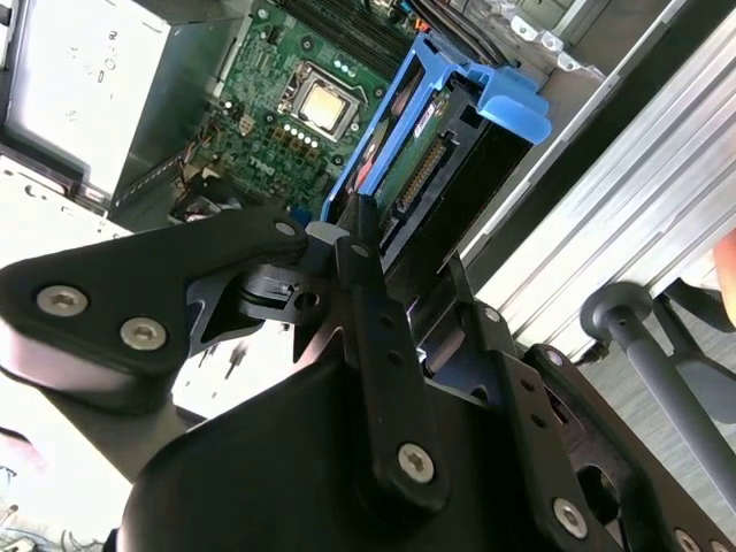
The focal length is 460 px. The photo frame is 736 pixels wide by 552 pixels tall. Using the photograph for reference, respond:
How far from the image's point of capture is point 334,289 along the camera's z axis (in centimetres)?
10.6

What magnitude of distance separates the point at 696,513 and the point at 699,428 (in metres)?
0.459

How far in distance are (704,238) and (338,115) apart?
409 mm

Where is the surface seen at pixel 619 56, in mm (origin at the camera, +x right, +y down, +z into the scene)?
(149, -128, 266)

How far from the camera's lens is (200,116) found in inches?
16.87

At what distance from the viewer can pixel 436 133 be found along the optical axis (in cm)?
13.3

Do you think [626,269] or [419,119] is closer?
[419,119]

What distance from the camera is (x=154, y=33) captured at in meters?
0.268

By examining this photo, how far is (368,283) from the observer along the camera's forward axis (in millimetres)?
103

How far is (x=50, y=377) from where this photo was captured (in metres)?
0.064

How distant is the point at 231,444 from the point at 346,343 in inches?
1.21

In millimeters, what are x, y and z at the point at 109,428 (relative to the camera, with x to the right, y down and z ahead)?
(-37, 22, 65)

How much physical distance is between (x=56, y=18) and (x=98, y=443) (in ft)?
1.002

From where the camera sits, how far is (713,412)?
748 millimetres

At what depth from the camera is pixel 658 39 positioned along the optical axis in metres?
0.246

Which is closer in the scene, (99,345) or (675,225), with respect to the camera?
(99,345)

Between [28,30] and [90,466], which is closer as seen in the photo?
[90,466]

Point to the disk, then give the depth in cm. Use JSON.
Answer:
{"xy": [443, 151], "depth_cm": 12.8}
